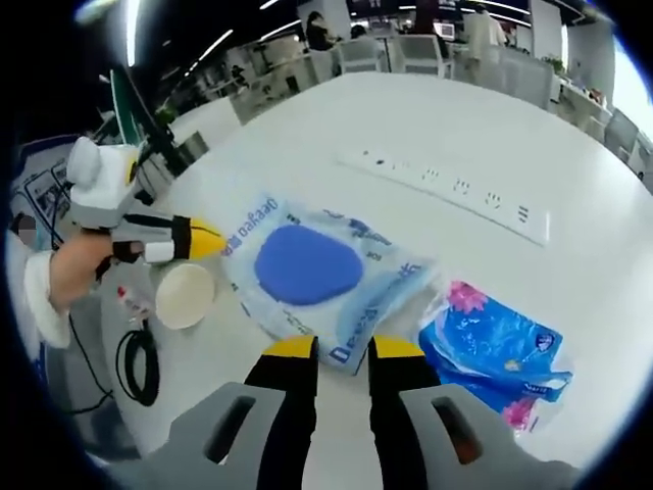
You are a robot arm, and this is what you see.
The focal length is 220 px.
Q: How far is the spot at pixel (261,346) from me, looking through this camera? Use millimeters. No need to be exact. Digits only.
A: 163
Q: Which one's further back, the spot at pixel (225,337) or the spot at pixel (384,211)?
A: spot at pixel (384,211)
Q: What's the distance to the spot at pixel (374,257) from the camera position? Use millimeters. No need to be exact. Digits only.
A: 177
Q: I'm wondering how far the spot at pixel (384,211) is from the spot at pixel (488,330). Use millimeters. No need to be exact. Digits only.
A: 153
